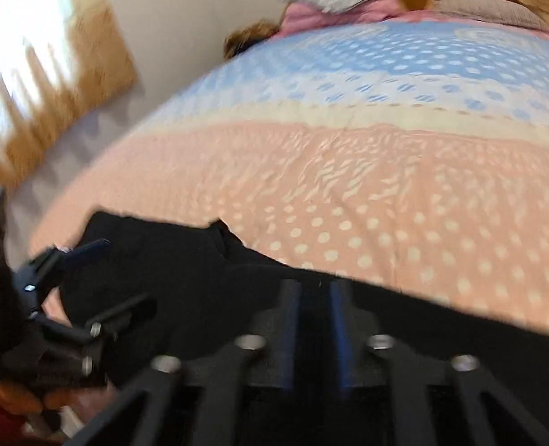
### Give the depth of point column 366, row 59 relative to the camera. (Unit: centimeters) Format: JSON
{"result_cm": 52.0}

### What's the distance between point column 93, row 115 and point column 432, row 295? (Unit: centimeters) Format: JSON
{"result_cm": 171.3}

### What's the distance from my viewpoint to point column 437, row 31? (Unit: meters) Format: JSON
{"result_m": 0.638}

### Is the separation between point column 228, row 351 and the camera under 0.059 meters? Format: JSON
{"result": false}

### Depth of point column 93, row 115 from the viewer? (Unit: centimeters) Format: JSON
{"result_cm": 124.9}

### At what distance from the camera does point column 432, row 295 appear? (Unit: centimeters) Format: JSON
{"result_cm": 13.7}

